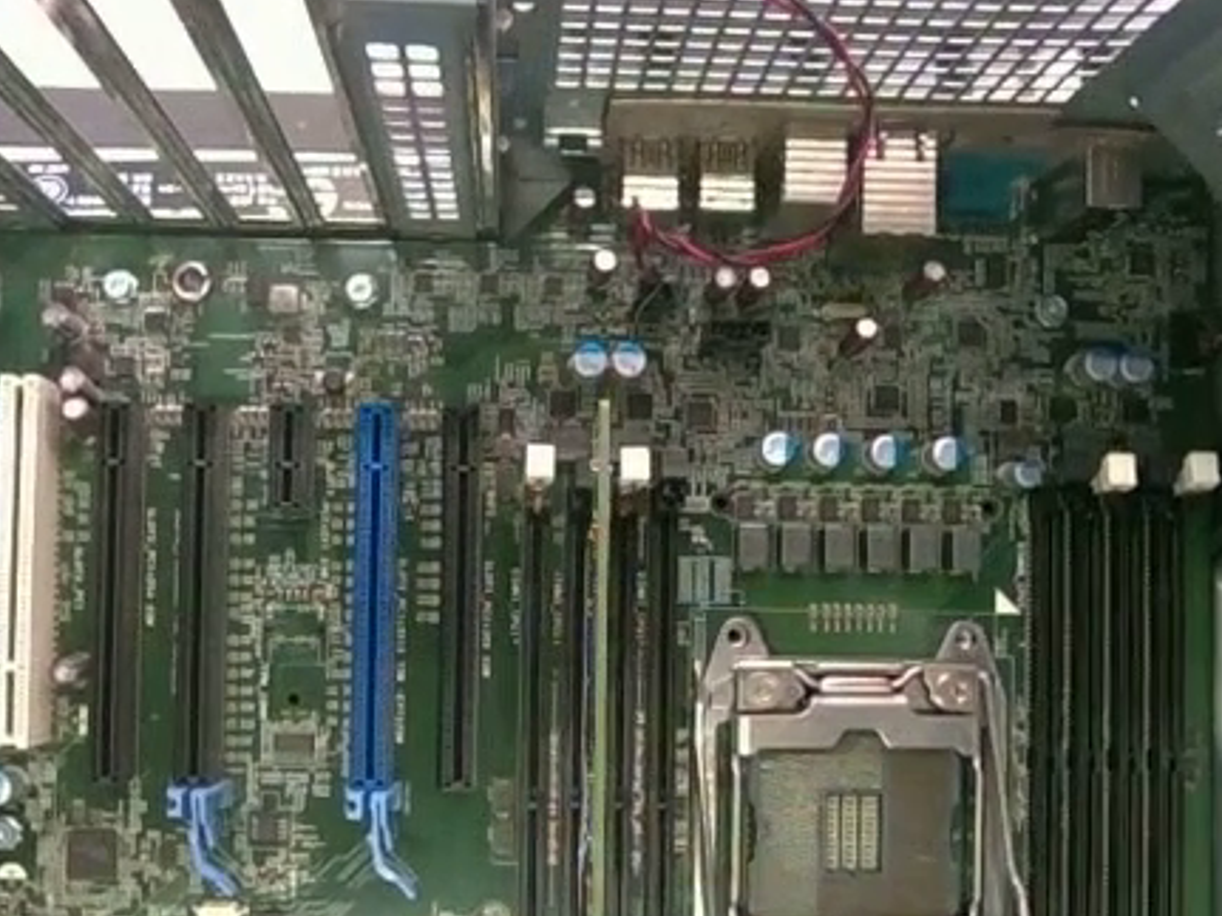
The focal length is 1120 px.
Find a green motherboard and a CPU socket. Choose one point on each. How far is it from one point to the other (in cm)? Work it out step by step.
Green motherboard: pixel (619, 483), depth ≈ 25.9 cm
CPU socket: pixel (854, 820), depth ≈ 26.9 cm
Offset in the image plane ≈ 9.9 cm
Depth offset = 26.9 − 25.9 = 1.0 cm
Straight-line distance = √(offset in the image plane² + depth offset²) = √(9.9² + 1.0²) = 10.0 cm
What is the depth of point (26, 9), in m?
0.172
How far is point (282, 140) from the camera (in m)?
0.219
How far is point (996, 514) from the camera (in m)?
0.274
